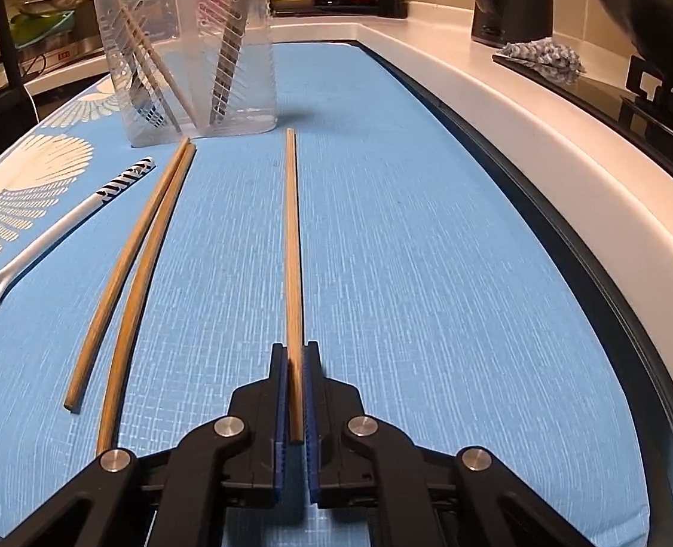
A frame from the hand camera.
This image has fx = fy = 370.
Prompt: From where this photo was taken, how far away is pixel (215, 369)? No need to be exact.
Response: approximately 5 inches

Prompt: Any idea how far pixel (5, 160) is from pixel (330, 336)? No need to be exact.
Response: approximately 16 inches

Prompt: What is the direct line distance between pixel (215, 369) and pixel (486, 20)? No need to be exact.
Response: approximately 25 inches

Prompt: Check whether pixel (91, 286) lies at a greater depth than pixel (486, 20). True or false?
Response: false

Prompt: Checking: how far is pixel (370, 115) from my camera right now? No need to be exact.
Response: approximately 13 inches

